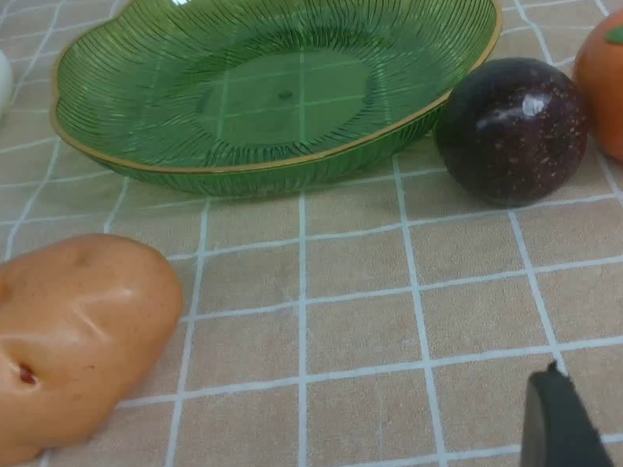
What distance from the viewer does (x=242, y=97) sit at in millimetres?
434

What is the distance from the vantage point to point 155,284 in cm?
26.0

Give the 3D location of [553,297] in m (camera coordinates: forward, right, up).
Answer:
(0.276, 0.095, -0.025)

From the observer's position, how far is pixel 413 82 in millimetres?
409

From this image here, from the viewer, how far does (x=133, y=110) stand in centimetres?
43.1

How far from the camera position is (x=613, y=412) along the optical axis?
0.23 m

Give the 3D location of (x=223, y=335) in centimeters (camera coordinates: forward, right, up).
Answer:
(29.3, -3.6, -4.2)

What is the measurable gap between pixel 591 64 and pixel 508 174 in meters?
0.07

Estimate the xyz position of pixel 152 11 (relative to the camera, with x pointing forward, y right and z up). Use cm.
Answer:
(46.5, -10.1, 14.1)

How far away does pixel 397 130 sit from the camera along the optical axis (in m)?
0.32

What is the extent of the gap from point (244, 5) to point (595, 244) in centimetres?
29.3

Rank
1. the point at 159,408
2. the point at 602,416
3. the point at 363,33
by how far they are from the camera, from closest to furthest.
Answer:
the point at 602,416, the point at 159,408, the point at 363,33

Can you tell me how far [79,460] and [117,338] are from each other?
50mm

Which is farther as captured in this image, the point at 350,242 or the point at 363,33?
the point at 363,33

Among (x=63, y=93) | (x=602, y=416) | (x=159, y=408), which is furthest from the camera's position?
(x=63, y=93)

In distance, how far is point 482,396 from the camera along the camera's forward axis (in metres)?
0.25

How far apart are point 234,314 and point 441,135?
0.389 feet

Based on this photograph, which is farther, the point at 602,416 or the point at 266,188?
the point at 266,188

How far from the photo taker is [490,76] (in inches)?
11.73

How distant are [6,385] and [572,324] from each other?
19.8 centimetres

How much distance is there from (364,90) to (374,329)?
0.18 m

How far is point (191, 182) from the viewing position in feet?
1.09

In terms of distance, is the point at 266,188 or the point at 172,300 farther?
the point at 266,188
